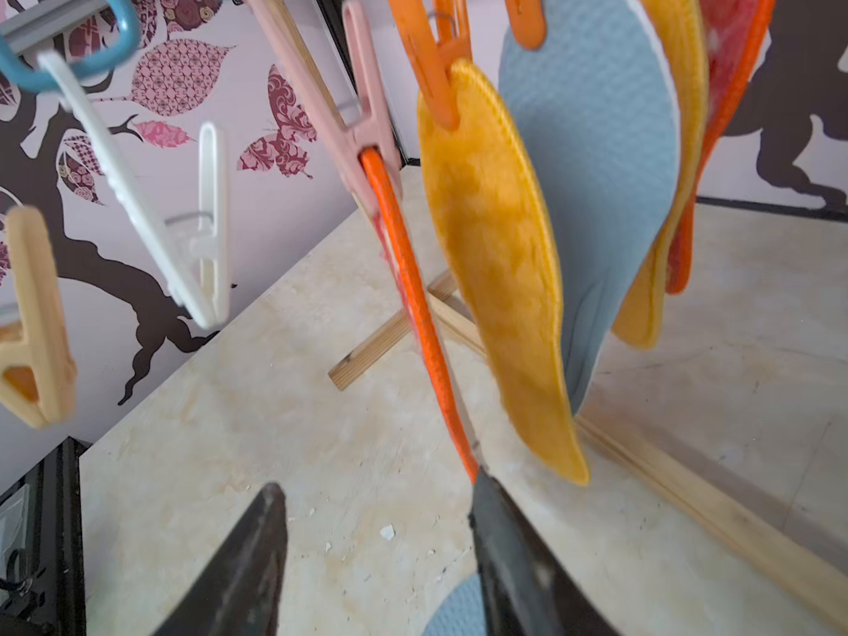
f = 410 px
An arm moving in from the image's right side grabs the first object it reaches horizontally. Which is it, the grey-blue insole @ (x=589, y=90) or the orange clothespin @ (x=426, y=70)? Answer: the grey-blue insole
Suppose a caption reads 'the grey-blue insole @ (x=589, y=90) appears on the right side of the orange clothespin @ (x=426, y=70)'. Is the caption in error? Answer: no
